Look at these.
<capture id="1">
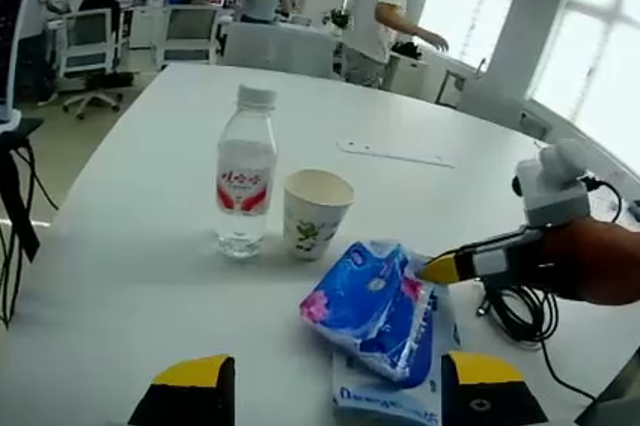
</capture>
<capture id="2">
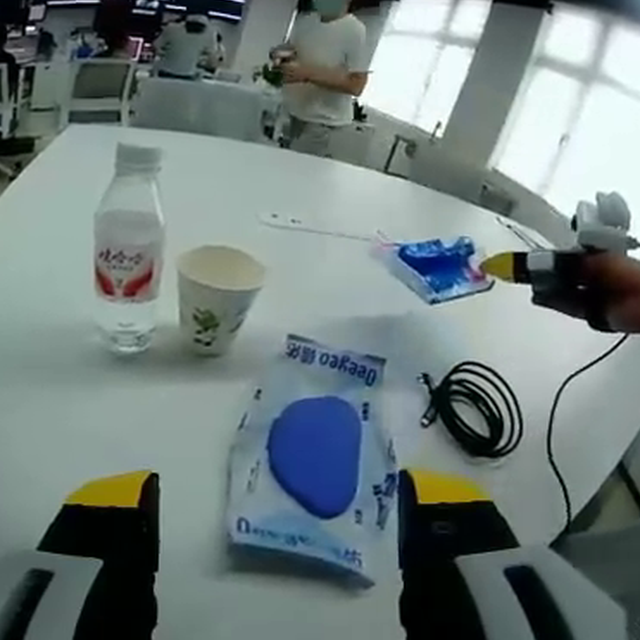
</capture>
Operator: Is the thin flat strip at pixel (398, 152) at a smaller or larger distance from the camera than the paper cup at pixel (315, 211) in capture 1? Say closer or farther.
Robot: farther
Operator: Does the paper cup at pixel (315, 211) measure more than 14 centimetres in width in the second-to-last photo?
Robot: nope
